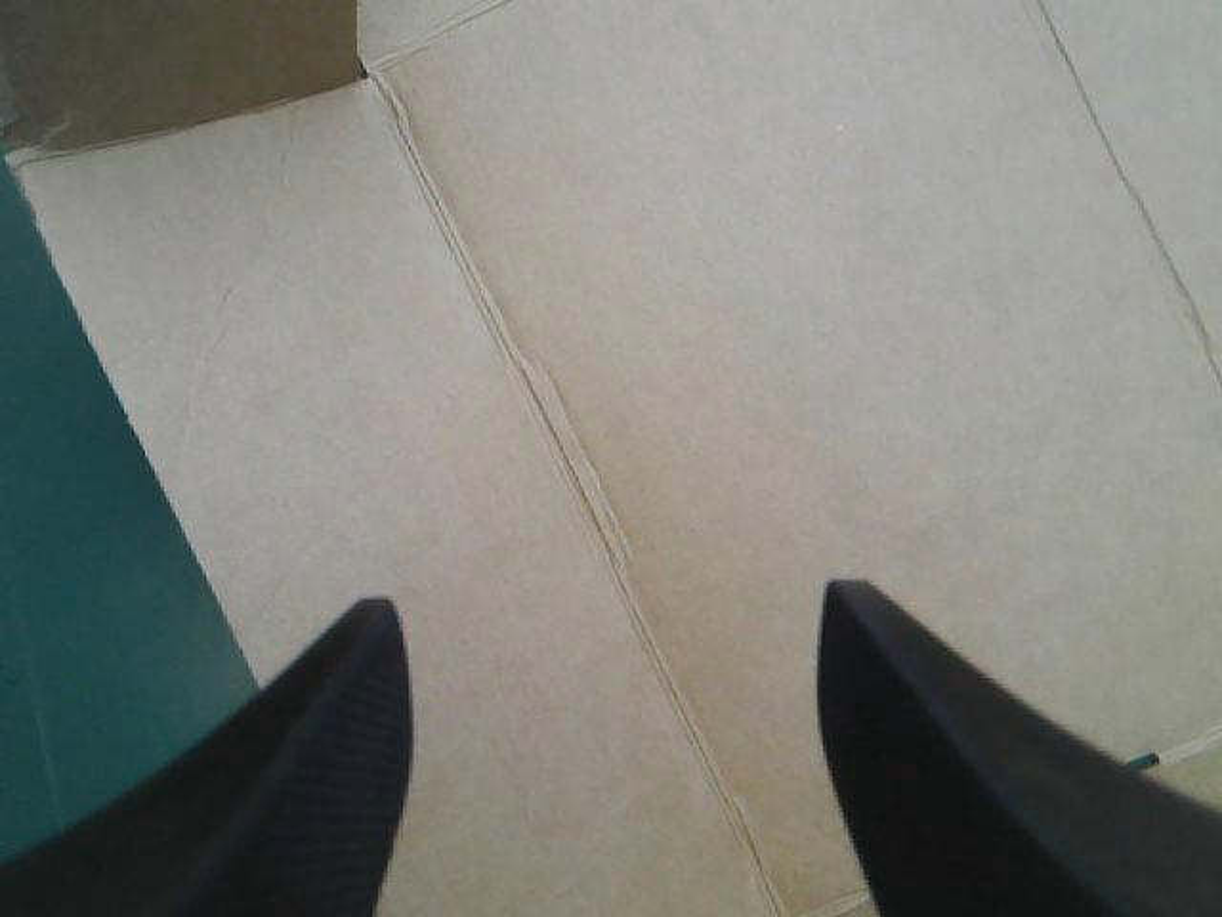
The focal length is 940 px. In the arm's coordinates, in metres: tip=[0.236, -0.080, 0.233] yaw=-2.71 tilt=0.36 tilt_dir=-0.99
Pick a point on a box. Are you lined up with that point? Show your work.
Box: at (575, 461)
Where the gripper would land: (638, 510)
Offset right in the image ≈ -0.018 m
Offset up in the image ≈ 0.015 m
Image right, in the arm's axes = (cos(yaw), sin(yaw)) = (cos(-2.71), sin(-2.71)) = (-0.908, -0.418)
Image up, in the arm's axes = (-sin(yaw), cos(yaw)) = (0.418, -0.908)
Move = offset right * image right + offset up * image up = -0.018 * (-0.908, -0.418) + 0.015 * (0.418, -0.908) = (0.023, -0.006) m
Goal = tip + move = (0.236, -0.080) + (0.023, -0.006) = (0.259, -0.086) m
Distance to move = sqrt(0.023^2 + (-0.006)^2) = 0.024 m
Lined up (within 0.02 m)? 0.024 >= 0.02, so no
